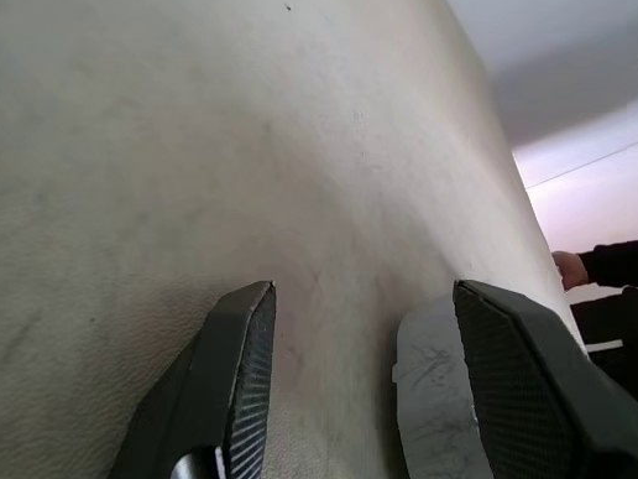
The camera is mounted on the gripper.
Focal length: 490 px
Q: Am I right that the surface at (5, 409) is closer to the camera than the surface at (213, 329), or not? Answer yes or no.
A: yes
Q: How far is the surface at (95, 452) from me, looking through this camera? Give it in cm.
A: 6.9
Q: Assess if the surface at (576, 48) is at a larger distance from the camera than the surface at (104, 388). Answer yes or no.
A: yes
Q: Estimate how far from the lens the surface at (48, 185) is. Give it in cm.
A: 7.8
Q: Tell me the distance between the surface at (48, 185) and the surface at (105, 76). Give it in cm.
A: 3.1
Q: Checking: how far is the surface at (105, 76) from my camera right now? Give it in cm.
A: 9.7
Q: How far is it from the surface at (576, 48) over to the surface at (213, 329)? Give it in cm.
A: 95.7
